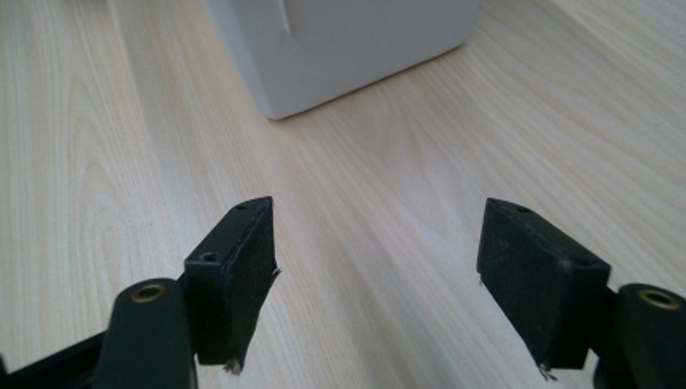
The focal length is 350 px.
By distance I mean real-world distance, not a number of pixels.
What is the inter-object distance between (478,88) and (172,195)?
0.205 metres

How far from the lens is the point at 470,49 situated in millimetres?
248

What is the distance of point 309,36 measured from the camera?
0.581 feet

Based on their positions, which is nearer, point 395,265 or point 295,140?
point 395,265

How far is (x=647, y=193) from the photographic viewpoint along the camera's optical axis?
19.1cm

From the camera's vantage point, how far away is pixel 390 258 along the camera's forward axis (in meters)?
0.184

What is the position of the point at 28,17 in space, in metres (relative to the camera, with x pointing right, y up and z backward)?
(-0.266, 0.150, -0.297)

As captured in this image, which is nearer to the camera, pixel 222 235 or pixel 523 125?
pixel 222 235

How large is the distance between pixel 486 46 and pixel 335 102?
11.6 centimetres

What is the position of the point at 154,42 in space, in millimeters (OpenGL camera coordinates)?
(-146, 117, -270)

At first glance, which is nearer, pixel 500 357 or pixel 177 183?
pixel 500 357

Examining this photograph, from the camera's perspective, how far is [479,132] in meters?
0.216

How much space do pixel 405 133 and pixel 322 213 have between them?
0.073m

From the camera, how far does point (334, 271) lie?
18.3cm

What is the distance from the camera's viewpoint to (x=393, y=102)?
0.756 feet

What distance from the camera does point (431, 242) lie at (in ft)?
0.611

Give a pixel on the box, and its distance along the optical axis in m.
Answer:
[340, 49], 0.194 m
